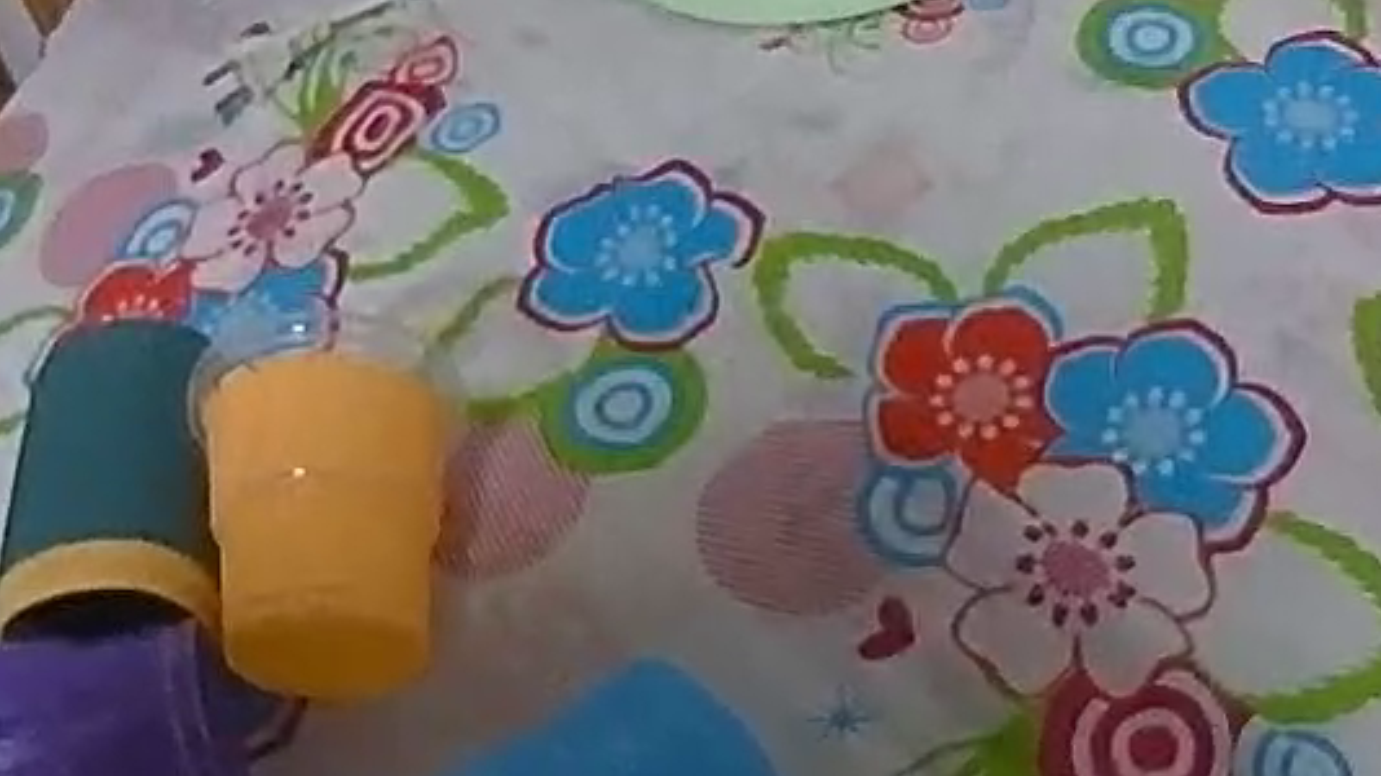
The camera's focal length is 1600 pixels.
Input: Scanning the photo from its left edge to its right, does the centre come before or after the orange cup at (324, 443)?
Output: After.
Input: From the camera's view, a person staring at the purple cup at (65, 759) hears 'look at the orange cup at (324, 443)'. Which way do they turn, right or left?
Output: Right.
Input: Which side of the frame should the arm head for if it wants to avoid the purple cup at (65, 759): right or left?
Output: Right.
